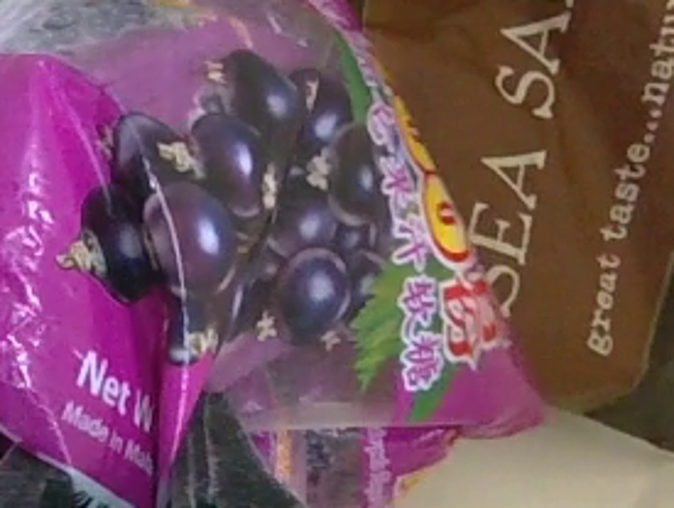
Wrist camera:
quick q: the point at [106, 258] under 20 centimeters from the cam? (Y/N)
Y
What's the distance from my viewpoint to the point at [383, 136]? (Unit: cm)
17.1 centimeters
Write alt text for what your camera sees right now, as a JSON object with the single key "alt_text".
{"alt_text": "A shiny purple packet printed with dark berries and Chinese characters, beside a brown packet with pale lettering."}
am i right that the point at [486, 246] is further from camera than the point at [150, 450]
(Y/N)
Y
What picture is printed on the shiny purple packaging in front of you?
It shows a cluster of dark, glossy round berries with some green leaf beside them.
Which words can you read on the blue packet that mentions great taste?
It's brown, not blue; it reads "SEA SA..." and "great taste...natu...".
